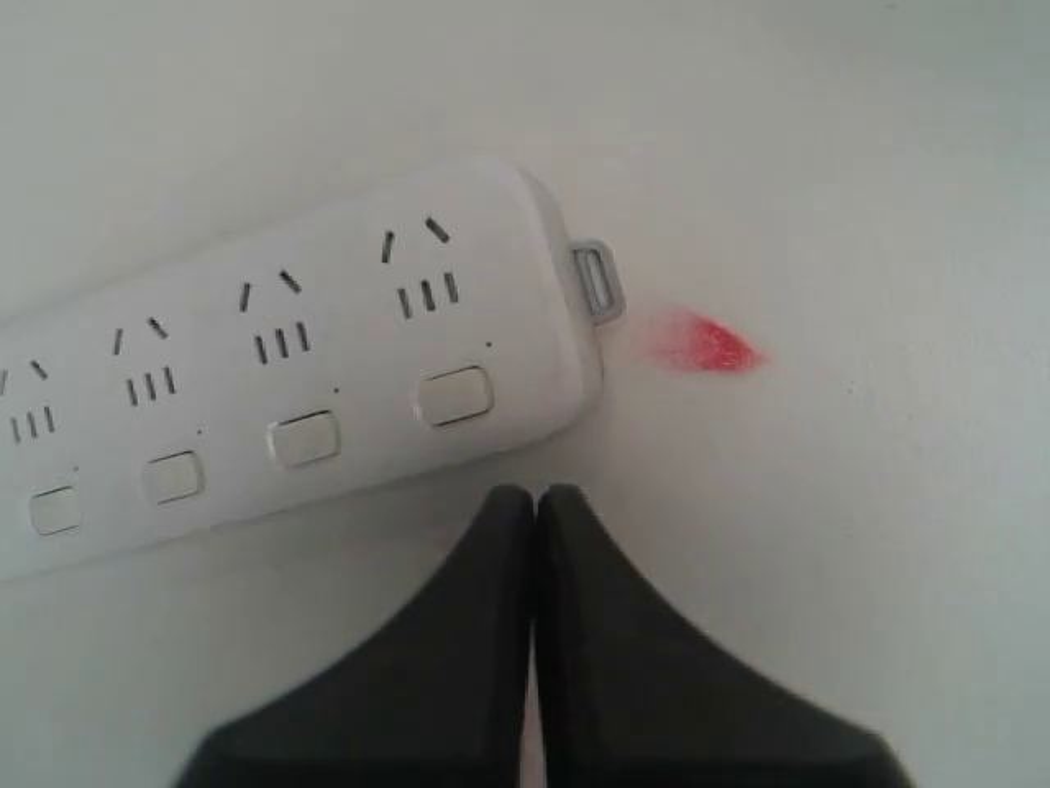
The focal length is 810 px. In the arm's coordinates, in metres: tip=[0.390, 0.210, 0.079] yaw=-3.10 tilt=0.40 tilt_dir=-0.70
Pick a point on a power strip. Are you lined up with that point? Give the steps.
Power strip: at (399, 332)
Spot straight below the gripper: (629, 463)
Error right in the image ≈ -0.054 m
Error up in the image ≈ 0.032 m
Image right, in the arm's axes = (cos(yaw), sin(yaw)) = (cos(-3.10), sin(-3.10)) = (-0.999, -0.042)
Image up, in the arm's axes = (-sin(yaw), cos(yaw)) = (0.042, -0.999)
Move = error right × image right + error up × image up = -0.054 × (-0.999, -0.042) + 0.032 × (0.042, -0.999) = (0.055, -0.030) m
Target = tip + move = (0.390, 0.210) + (0.055, -0.030) = (0.445, 0.180) m
Length of the move = √(0.055² + (-0.030)²) = 0.063 m
Lined up (within 0.02 m)? 0.063 ≥ 0.02, so no
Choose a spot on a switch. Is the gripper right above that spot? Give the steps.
Switch: at (450, 398)
Spot straight below the gripper: (629, 463)
Error right in the image ≈ -0.039 m
Error up in the image ≈ 0.018 m
Image right, in the arm's axes = (cos(yaw), sin(yaw)) = (cos(-3.10), sin(-3.10)) = (-0.999, -0.042)
Image up, in the arm's axes = (-sin(yaw), cos(yaw)) = (0.042, -0.999)
Move = error right × image right + error up × image up = -0.039 × (-0.999, -0.042) + 0.018 × (0.042, -0.999) = (0.040, -0.016) m
Target = tip + move = (0.390, 0.210) + (0.040, -0.016) = (0.430, 0.194) m
Length of the move = √(0.040² + (-0.016)²) = 0.043 m
Lined up (within 0.02 m)? 0.043 ≥ 0.02, so no
